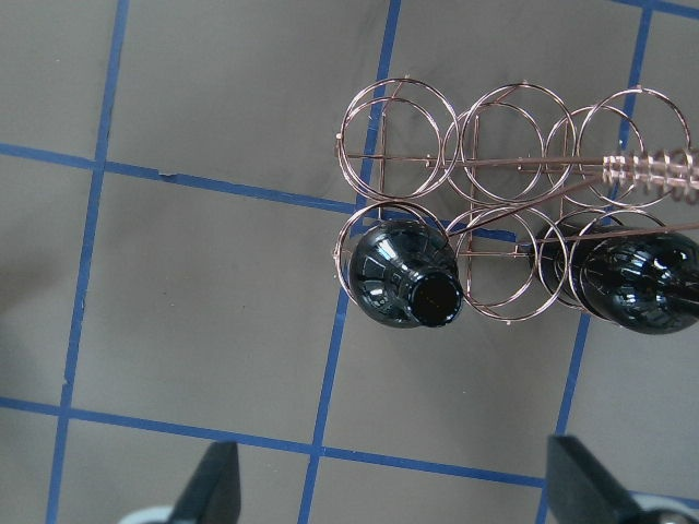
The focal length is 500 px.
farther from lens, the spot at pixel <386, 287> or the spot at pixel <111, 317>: The spot at pixel <111, 317>
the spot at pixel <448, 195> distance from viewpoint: 48 cm
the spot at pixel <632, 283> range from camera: 33 cm
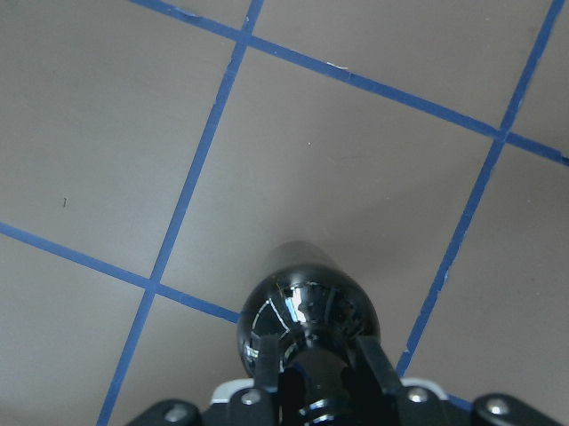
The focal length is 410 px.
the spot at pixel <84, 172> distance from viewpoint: 37 cm
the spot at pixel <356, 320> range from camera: 20 cm
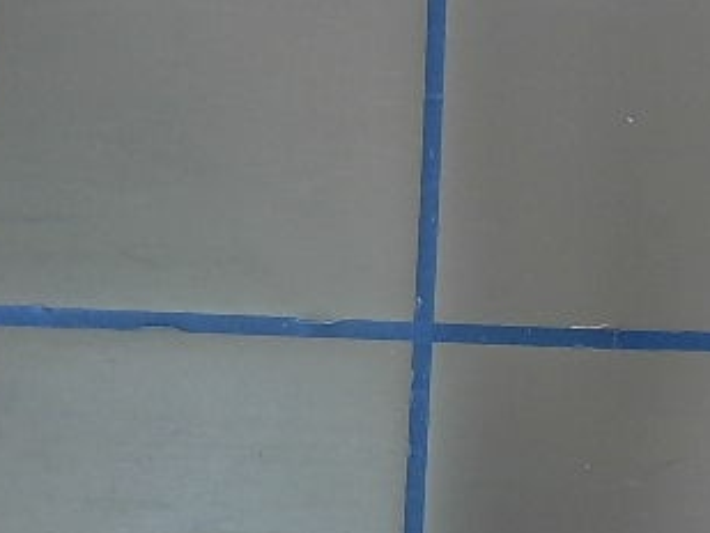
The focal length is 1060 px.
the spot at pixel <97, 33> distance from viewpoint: 56 cm
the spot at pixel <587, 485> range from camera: 53 cm
